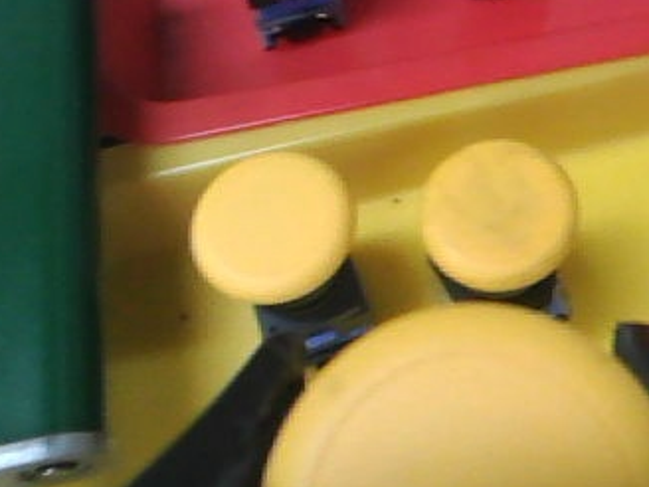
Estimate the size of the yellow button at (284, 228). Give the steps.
True size ≈ 3.8 cm
Endpoints: (190, 228), (353, 228)
Size in pixels = 353 - 190 = 163 px
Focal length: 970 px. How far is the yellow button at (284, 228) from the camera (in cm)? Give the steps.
Distance from the camera = focal length * true size / size in pixels = 970 * 3.8 / 163 = 22.6 cm
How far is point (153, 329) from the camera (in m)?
0.292
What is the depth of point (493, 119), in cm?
30.1
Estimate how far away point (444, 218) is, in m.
0.229
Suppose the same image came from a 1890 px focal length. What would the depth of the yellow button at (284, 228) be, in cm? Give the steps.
Distance from the camera = focal length * true size / size in pixels = 1890 * 3.8 / 163 = 44.1 cm
